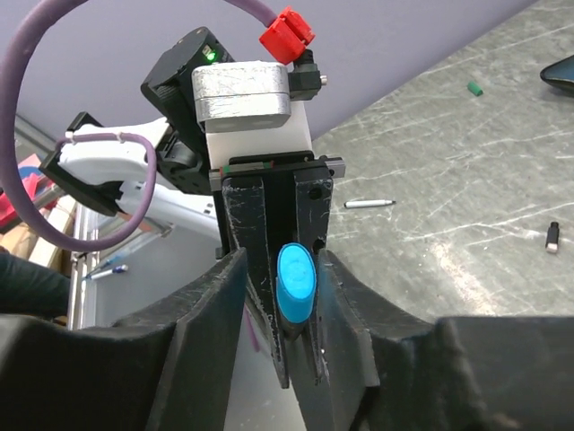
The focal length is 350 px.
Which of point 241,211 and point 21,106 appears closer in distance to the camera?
point 241,211

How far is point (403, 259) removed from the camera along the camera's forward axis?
20.79 inches

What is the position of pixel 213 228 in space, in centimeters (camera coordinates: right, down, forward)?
(-10.8, 1.9, 47.7)

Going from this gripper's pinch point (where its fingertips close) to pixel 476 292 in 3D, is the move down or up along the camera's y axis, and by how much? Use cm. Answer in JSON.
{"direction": "down", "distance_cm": 8.4}

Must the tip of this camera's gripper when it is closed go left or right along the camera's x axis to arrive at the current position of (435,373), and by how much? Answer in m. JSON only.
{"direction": "right", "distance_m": 0.019}

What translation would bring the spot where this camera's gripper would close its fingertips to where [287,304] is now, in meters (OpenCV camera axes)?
(0.002, 0.021, 0.004)

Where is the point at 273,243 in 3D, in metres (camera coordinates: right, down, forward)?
(-0.012, 0.018, 0.221)

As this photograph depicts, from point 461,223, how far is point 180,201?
0.403m

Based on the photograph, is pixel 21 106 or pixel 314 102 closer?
pixel 21 106

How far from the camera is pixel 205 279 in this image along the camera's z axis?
10.5cm

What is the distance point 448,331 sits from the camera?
0.033 metres

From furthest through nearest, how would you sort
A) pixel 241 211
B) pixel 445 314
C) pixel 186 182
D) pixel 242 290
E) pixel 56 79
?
pixel 56 79, pixel 445 314, pixel 186 182, pixel 241 211, pixel 242 290

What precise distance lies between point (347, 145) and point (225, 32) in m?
0.298

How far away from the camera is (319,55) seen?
0.651 m

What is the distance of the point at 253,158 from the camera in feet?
0.659

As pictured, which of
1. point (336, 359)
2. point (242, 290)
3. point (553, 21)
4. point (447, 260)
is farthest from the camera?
point (553, 21)

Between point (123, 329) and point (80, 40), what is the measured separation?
23.80 inches

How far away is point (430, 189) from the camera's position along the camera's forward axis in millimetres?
568

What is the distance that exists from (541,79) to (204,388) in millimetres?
716

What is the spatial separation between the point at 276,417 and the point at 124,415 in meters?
0.499

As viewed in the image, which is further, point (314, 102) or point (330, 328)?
point (314, 102)

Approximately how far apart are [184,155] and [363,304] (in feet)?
0.843

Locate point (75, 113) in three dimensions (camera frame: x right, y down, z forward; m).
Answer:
(-0.364, -0.168, 0.583)

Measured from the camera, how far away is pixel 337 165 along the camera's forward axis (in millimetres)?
208

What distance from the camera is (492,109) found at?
0.594 m

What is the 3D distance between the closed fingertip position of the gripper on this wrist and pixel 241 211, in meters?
0.051

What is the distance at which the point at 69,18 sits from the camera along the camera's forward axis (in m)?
0.496
